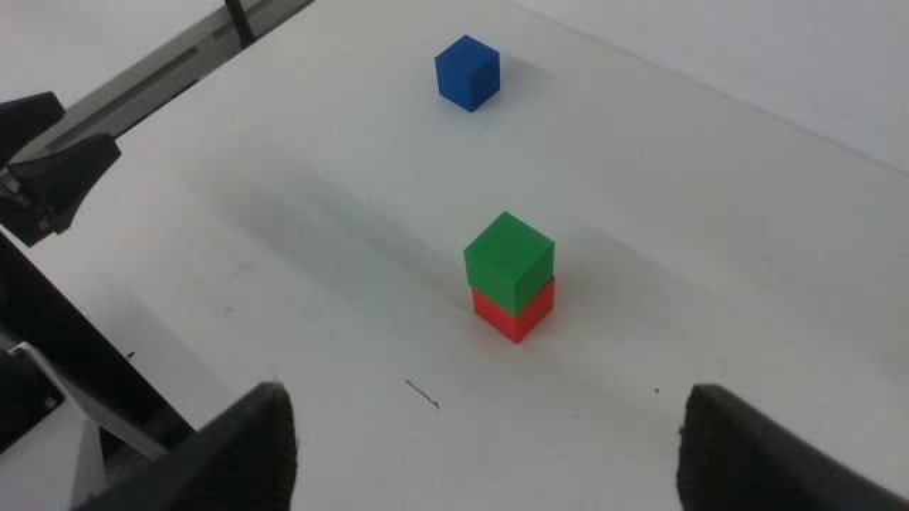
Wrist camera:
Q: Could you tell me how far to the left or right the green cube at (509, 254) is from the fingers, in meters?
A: Just about 0.034 m to the right.
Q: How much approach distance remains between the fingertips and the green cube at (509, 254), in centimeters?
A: It's 34.7 cm.
